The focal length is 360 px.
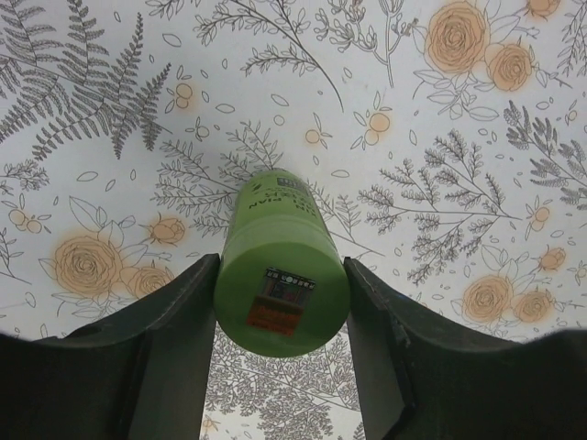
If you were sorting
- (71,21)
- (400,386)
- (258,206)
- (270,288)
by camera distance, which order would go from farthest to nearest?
(71,21) > (258,206) > (270,288) > (400,386)

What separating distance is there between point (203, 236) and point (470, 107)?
0.187 metres

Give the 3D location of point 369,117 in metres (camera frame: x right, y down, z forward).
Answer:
(0.051, -0.064, 0.219)

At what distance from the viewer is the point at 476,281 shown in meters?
0.260

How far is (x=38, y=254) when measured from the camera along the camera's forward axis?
0.220m

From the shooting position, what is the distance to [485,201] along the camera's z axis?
0.243m

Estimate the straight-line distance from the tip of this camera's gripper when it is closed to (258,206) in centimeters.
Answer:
2.8

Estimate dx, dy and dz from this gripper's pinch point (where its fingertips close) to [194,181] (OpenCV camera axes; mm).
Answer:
(-54, -44, 69)

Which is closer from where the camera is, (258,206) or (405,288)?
(258,206)

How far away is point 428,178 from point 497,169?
4.8 cm

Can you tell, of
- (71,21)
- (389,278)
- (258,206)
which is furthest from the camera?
(389,278)

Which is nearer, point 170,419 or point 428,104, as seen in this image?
point 170,419

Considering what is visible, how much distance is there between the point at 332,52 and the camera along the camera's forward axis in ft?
0.678

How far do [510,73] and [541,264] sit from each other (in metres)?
0.139

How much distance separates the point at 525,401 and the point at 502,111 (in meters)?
0.234

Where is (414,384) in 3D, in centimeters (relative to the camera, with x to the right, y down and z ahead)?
(2.5, 3.1, 6.8)

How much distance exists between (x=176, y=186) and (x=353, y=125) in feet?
0.374

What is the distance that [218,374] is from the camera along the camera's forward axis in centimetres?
25.8

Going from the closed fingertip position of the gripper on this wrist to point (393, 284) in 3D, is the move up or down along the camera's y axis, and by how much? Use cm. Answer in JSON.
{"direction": "down", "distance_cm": 2.5}

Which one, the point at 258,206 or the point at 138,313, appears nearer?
the point at 138,313

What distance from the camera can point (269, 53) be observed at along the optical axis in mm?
203

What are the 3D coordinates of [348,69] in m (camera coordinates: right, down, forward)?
(0.036, -0.090, 0.210)

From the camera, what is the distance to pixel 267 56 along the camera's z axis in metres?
0.203

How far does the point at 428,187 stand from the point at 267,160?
0.352 feet

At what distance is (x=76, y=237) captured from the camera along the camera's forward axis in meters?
0.220

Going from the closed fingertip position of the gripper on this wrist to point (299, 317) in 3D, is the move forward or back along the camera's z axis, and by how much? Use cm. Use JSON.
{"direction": "back", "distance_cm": 2.1}

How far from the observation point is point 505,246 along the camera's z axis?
0.835ft
